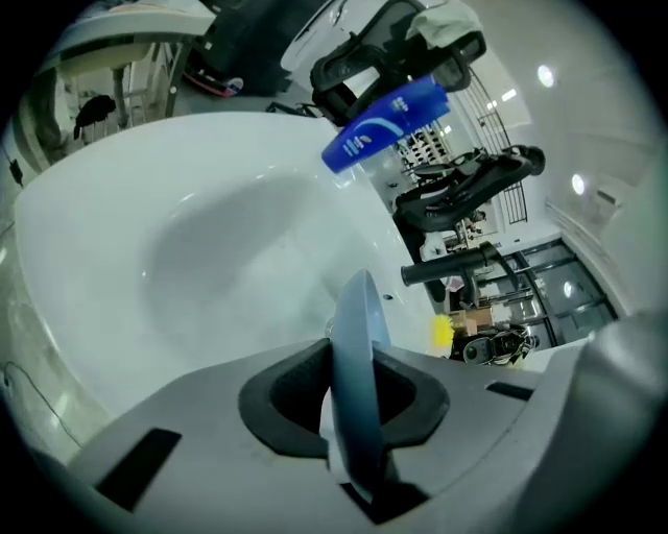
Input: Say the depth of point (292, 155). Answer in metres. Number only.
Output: 0.164
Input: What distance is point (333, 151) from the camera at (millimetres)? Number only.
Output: 193
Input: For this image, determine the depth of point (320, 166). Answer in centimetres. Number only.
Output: 19.8
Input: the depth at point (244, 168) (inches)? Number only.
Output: 4.6
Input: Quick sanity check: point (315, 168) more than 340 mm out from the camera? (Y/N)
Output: N
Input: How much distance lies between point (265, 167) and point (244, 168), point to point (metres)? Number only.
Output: 0.024
